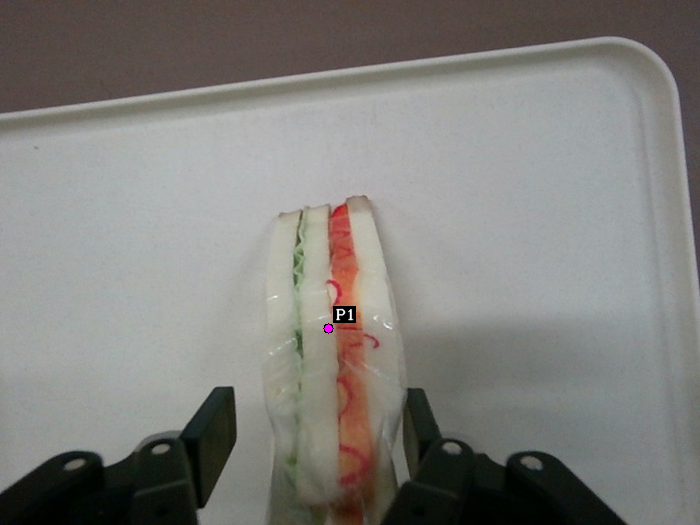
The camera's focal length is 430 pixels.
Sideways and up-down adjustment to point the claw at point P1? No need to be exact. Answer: I'd say 0 cm to the right and 3 cm up.
